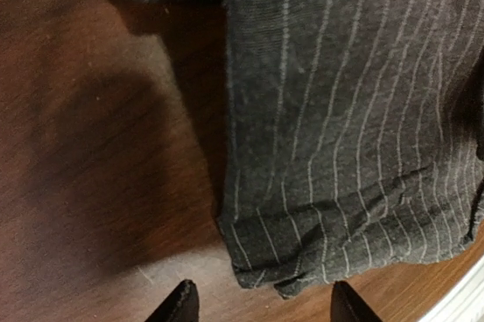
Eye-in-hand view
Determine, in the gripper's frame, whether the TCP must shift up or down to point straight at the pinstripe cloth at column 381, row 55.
up
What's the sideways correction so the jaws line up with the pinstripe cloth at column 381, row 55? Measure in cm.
3.5 cm right
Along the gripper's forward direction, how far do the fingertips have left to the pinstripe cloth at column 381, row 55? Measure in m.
0.023 m
